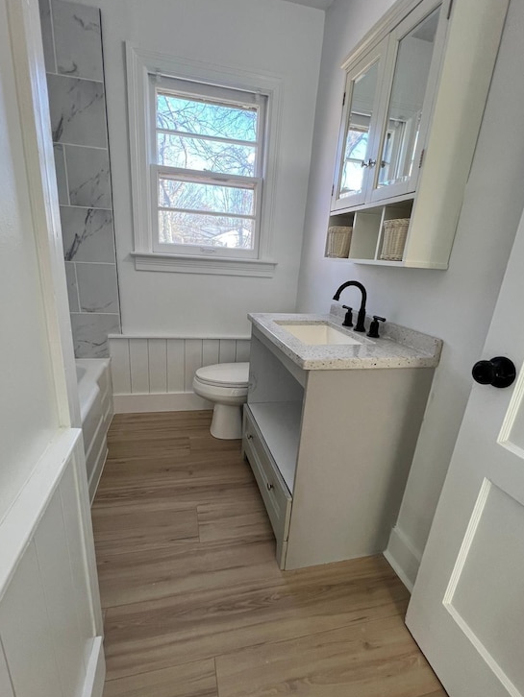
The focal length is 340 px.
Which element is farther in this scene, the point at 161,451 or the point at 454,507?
the point at 161,451

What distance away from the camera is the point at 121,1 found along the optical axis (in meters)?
1.88

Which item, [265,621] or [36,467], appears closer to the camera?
[36,467]

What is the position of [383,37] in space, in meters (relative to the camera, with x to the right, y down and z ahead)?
(0.44, -1.14, 1.32)

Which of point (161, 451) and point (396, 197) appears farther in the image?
point (161, 451)

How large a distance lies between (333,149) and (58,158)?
1574mm

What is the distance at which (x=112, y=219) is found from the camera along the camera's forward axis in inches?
83.3

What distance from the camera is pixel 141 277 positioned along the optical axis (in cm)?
228

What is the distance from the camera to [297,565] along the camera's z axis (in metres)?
1.34

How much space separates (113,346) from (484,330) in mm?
2119

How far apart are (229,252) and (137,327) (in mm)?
830

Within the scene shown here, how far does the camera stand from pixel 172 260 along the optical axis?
2281 millimetres

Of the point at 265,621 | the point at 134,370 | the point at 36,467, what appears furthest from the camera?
the point at 134,370

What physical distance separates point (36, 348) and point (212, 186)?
1.95 meters

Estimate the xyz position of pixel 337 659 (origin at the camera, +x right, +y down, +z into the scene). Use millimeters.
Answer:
(242, 999, 1045)

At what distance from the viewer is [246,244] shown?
8.00 ft

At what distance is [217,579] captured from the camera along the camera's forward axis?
1.27 m

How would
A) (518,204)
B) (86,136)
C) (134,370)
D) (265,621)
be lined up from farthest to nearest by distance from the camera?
(134,370)
(86,136)
(265,621)
(518,204)

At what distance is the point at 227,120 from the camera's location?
2218 millimetres

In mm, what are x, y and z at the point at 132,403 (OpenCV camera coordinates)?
(-958, 413, 2455)

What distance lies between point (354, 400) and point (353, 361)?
15cm

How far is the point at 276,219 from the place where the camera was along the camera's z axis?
239 cm

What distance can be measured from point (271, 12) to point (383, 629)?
10.1ft
